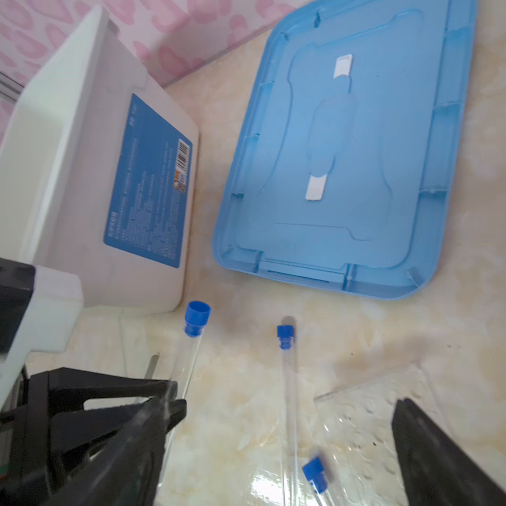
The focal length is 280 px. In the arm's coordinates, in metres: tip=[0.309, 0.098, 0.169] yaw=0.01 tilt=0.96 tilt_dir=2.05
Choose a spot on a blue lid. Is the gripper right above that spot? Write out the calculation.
Blue lid: pixel (335, 204)
Where the gripper would land: (385, 386)
Error right in the picture ≈ -0.026 m
Error up in the picture ≈ 0.154 m
Picture right, in the arm's axes = (cos(yaw), sin(yaw)) = (cos(0.01), sin(0.01)) = (1.000, 0.010)
Picture up, in the arm's axes = (-sin(yaw), cos(yaw)) = (-0.010, 1.000)
Move = error right * picture right + error up * picture up = -0.026 * (1.000, 0.010) + 0.154 * (-0.010, 1.000) = (-0.028, 0.154) m
Goal = tip + move = (0.309, 0.098) + (-0.028, 0.154) = (0.281, 0.252) m
Length of the move = sqrt((-0.028)^2 + 0.154^2) = 0.157 m
Lined up (within 0.02 m)? 0.157 >= 0.02, so no
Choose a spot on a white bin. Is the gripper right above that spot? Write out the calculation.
White bin: pixel (87, 199)
Where the gripper would land: (385, 386)
Error right in the picture ≈ -0.222 m
Error up in the picture ≈ 0.155 m
Picture right, in the arm's axes = (cos(yaw), sin(yaw)) = (cos(0.01), sin(0.01)) = (1.000, 0.010)
Picture up, in the arm's axes = (-sin(yaw), cos(yaw)) = (-0.010, 1.000)
Move = error right * picture right + error up * picture up = -0.222 * (1.000, 0.010) + 0.155 * (-0.010, 1.000) = (-0.224, 0.153) m
Goal = tip + move = (0.309, 0.098) + (-0.224, 0.153) = (0.085, 0.251) m
Length of the move = sqrt((-0.224)^2 + 0.153^2) = 0.271 m
Lined up (within 0.02 m)? 0.271 >= 0.02, so no
